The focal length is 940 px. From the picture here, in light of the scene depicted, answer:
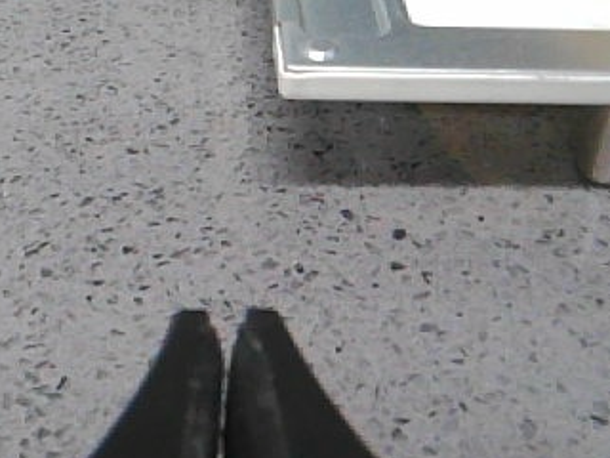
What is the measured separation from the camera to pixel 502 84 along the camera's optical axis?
194 mm

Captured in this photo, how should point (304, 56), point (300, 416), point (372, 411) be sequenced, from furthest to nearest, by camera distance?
point (304, 56)
point (372, 411)
point (300, 416)

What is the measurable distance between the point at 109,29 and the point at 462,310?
5.34 inches

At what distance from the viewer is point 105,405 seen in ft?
0.555

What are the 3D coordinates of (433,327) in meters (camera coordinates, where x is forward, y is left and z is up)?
(0.186, -0.024, -0.018)

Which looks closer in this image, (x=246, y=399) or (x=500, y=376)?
(x=246, y=399)

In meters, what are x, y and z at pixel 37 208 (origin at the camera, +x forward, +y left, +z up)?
(0.206, 0.059, 0.004)

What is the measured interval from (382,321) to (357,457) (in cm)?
10.4

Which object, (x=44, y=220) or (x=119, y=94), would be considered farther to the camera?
(x=119, y=94)

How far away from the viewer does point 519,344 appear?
184 millimetres

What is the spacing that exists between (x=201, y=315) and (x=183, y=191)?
0.348 ft

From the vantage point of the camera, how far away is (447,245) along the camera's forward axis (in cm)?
20.3

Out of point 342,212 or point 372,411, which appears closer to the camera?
point 372,411

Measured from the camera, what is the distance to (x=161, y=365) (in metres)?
0.097

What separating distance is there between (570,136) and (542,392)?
0.076 metres

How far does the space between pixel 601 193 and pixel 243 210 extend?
80 millimetres

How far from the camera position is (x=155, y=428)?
8.6cm

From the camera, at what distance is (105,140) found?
0.739 ft

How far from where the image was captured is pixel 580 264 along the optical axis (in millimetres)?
201

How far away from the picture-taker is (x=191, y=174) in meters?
0.217

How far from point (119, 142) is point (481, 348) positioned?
0.321ft

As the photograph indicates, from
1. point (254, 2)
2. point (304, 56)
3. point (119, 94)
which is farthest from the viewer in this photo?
point (254, 2)

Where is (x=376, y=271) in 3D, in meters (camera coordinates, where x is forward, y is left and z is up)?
(0.196, -0.014, -0.009)
